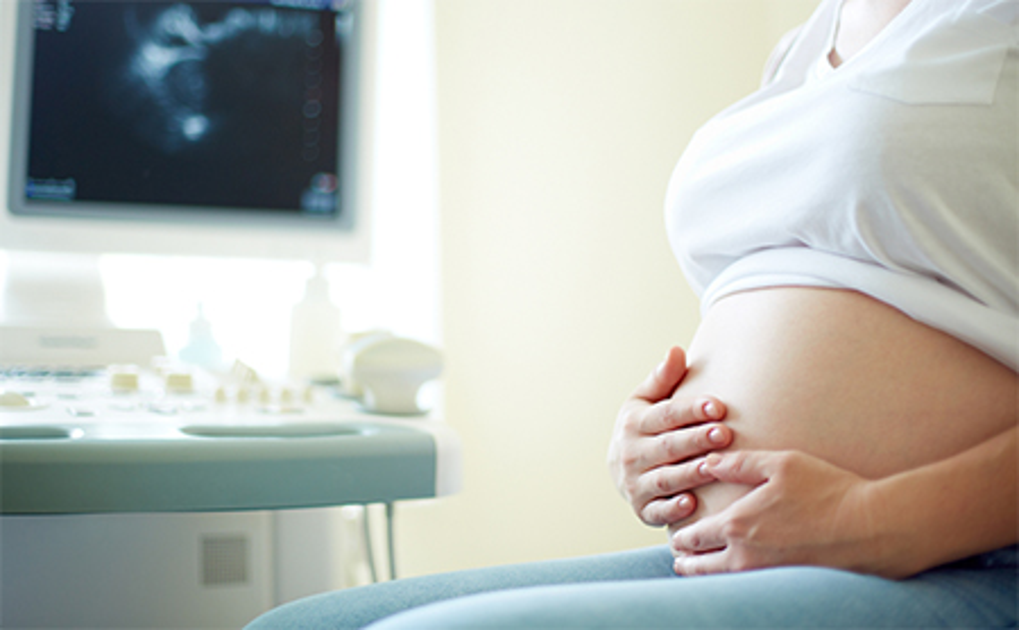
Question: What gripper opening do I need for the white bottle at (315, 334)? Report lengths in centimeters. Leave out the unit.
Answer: 7

